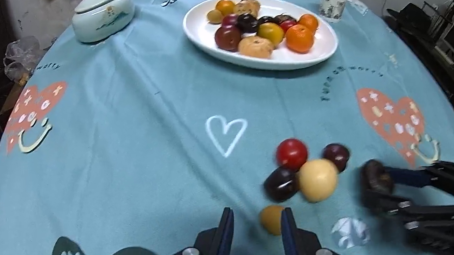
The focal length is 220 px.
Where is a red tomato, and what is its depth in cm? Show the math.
Location: (292, 153)
Edges: (276, 149), (307, 159)
Size in the image = sqrt((307 - 276)^2 + (159 - 149)^2) = 33 px
True size: about 3.1 cm
Depth = focal length * true size / size in the image = 220 * 3.1 / 33 = 20.7 cm
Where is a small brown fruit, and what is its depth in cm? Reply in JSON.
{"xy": [272, 219], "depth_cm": 17.1}
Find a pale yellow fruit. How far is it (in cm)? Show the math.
Location: (318, 181)
Edges: (316, 158), (320, 201)
Size in the image = sqrt((320 - 316)^2 + (201 - 158)^2) = 43 px
True size: about 3.8 cm
Depth = focal length * true size / size in the image = 220 * 3.8 / 43 = 19.4 cm
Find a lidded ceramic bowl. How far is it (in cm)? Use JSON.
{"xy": [103, 14], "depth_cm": 23.8}
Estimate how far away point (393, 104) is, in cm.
29.1
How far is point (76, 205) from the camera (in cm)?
15.6
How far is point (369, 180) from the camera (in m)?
0.19
